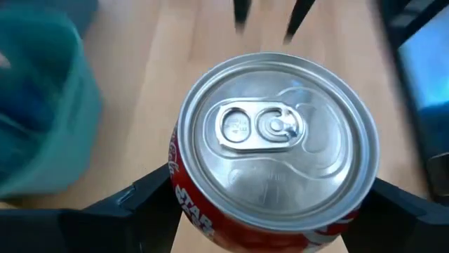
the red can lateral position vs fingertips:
0.004 metres to the right
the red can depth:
0.066 metres
